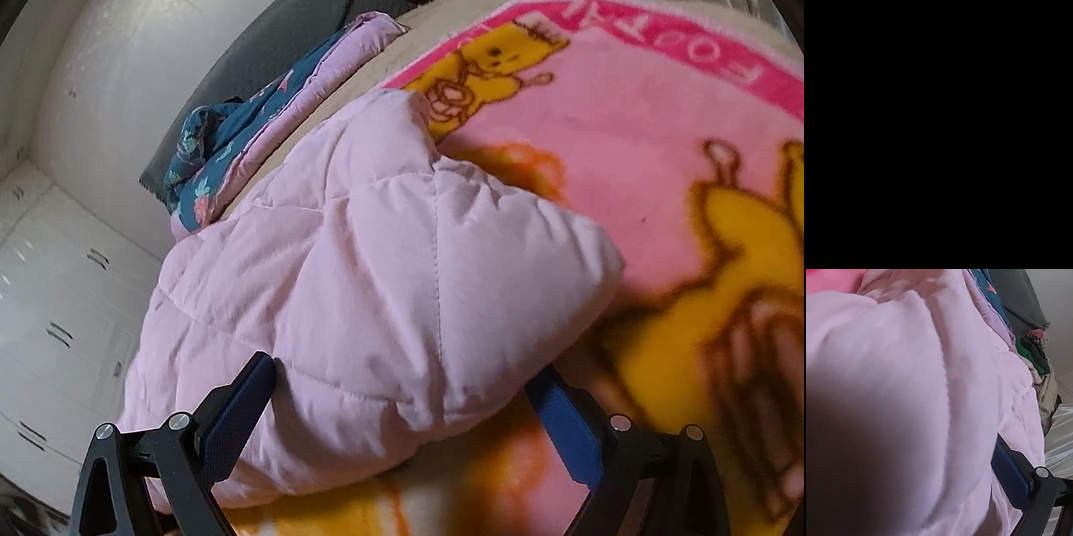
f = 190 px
Operator: Estimate the depth separation of pixel (993, 326) relative to pixel (826, 280). (Unit: m)
Robot: 0.95
Operator: Estimate the depth separation of pixel (1016, 295) relative to pixel (997, 320). (Unit: m)
Robot: 0.49
Operator: Estimate the depth separation of pixel (1018, 332) relative to pixel (1004, 284). (Unit: m)
Robot: 0.33
Operator: Need depth of pixel (1032, 355) from the camera. (Unit: m)
Robot: 1.63
Operator: What is the Euclidean distance between pixel (1004, 284) and pixel (826, 280) in m?
Robot: 1.88
Operator: How far are pixel (1032, 355) and pixel (997, 320) from each other in m?
Robot: 0.77
